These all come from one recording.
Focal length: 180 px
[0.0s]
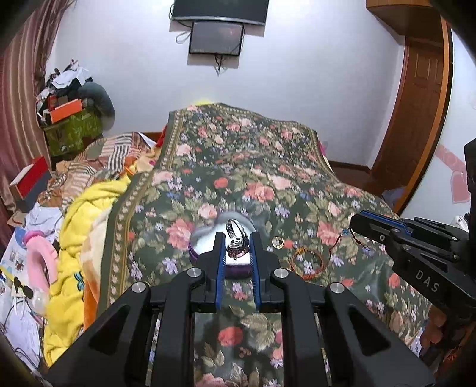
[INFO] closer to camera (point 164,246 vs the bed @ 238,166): Point 164,246
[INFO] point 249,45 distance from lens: 1.134 m
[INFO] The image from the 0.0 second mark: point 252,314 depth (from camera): 0.182 m
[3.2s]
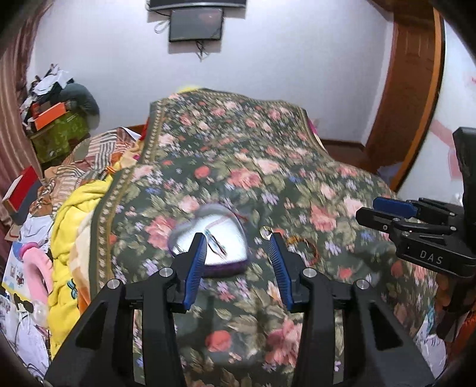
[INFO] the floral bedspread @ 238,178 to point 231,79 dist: 1.343 m
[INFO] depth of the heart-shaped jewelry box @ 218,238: 0.228 m
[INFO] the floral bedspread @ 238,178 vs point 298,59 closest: The floral bedspread @ 238,178
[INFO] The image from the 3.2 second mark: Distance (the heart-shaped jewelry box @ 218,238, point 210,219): 0.033 m
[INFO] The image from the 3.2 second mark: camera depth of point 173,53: 1.057 m
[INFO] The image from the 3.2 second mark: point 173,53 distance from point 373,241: 1.590 m
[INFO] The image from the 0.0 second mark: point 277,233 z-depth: 0.305 m
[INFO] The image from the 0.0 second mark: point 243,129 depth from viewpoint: 0.794 m
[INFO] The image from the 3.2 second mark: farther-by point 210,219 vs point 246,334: 0.099 m
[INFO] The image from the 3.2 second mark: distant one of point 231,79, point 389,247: Point 231,79
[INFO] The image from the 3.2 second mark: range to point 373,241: 0.222 m
